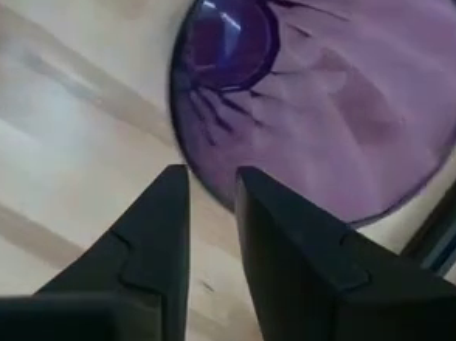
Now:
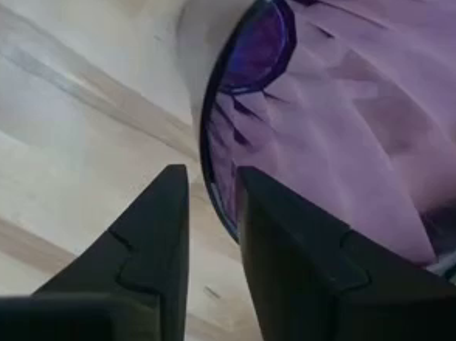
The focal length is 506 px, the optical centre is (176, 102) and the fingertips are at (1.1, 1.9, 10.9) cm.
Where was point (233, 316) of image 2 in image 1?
[227, 310]
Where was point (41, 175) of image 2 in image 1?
[47, 169]
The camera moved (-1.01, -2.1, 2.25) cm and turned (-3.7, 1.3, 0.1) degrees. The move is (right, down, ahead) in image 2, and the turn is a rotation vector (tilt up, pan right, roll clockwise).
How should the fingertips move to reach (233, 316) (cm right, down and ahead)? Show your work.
Match in image 1: (227, 310)
Lens distortion: small
Without the rotation = (227, 310) rotated by (3.7, -1.3, -0.1) degrees = (215, 272)
Disparity in y = 272 - 316 = -44 px
Pixels from centre = 272 - 102 = 170 px
Depth = (focal length * move down - pixels from centre * move ahead) / disparity = (506 * (-2.1) - 170 * 2.25) / (-44) = (-1062.6 - 382.5) / (-44) = -1445.1 / (-44) = 32.8 cm
Right of the camera ≈ 3.7 cm
Down from the camera ≈ 14.0 cm
Offset = (right, down, depth) - fingertips = (3.7, 14.0, 32.8) - (1.1, 1.9, 10.9) = (2.6, 12.1, 21.9) cm
Between the fingers? no
